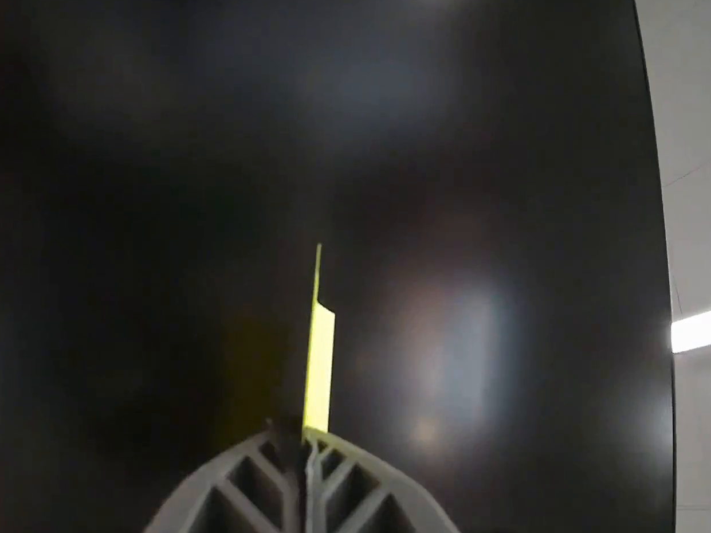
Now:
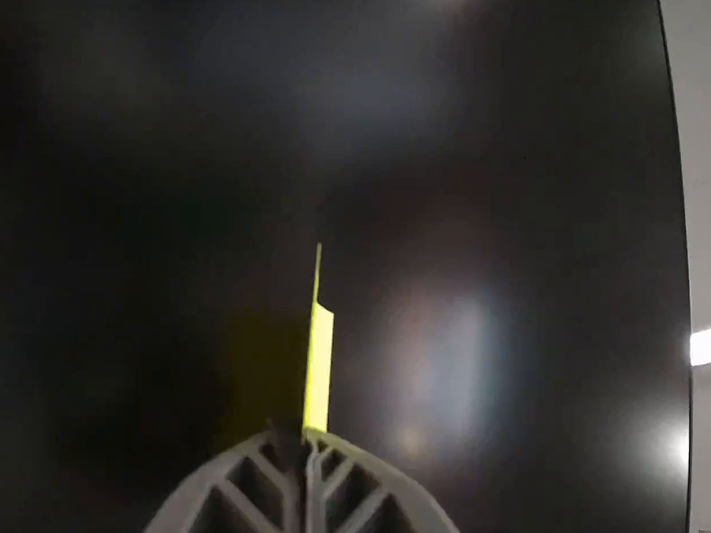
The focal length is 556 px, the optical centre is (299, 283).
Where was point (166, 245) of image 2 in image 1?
[187, 237]
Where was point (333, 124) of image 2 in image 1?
[331, 124]
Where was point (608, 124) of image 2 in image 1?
[584, 113]
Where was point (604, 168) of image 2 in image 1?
[581, 153]
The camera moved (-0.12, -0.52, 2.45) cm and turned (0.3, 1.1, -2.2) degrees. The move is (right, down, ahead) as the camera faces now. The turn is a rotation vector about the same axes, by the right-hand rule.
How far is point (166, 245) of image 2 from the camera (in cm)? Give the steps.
In image 1: (187, 237)
Lens distortion: small
Corrected for the turn = (187, 237) rotated by (-0.3, -1.1, 2.2) degrees = (178, 235)
Disparity in x = 178 - 166 = 12 px
Pixels from centre = 178 - 299 = -121 px
Depth = (focal length · move right - pixels from centre · move ahead) / disparity = (556 · (-0.12) - (-121) · 2.45) / 12 = (-66.72 - (-296.45)) / 12 = 229.73 / 12 = 19.1 cm
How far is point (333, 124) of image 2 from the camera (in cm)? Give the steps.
In image 1: (331, 124)
Lens distortion: small
Corrected for the turn = (331, 124) rotated by (-0.3, -1.1, 2.2) degrees = (326, 128)
Disparity in x = 326 - 333 = -7 px, too small to triangulate
Depth ≈ 20.3 cm
